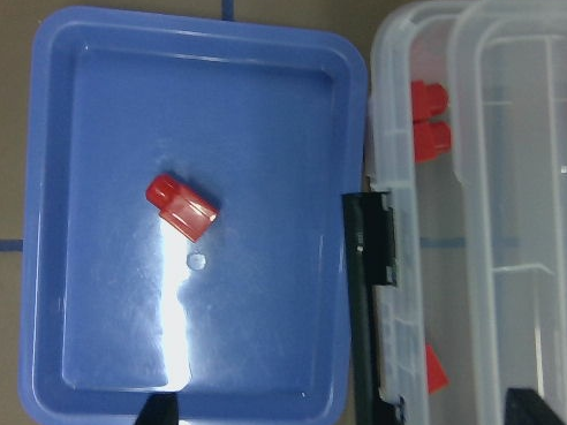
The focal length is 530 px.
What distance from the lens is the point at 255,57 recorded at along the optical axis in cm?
44.1

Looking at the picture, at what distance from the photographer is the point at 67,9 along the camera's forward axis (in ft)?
1.35

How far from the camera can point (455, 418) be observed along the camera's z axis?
1.576 ft

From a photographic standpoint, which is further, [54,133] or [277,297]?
[277,297]

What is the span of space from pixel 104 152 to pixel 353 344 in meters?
0.27

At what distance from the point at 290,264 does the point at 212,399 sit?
13.3 cm

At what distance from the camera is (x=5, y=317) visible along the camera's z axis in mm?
449

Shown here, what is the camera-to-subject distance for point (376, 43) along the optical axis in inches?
11.84

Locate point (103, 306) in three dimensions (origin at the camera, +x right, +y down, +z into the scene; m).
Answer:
(-0.152, 0.080, 0.454)

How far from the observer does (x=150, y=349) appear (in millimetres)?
460

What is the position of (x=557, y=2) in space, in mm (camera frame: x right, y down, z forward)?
(152, -116, 292)

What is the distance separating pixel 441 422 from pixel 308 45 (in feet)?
1.15

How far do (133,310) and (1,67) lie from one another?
225 millimetres

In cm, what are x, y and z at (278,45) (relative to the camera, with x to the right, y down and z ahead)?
(-0.4, -13.3, 42.4)

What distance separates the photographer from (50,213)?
1.399 feet

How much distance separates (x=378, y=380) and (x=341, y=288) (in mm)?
145

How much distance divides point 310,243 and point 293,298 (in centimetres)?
5.1

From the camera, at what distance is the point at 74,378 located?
45.6cm

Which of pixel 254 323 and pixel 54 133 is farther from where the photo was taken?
pixel 254 323

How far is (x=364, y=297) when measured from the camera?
293 millimetres
